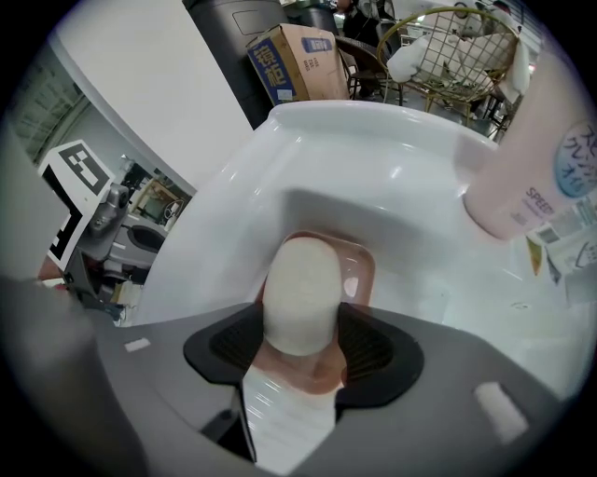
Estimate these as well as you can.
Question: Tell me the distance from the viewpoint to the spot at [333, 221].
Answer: Approx. 11.2 cm.

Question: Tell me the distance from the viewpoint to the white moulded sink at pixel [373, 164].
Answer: Approx. 10.0 cm.

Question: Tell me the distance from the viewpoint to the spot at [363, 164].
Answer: Approx. 10.2 cm.

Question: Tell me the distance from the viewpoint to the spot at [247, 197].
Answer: Approx. 11.5 cm.

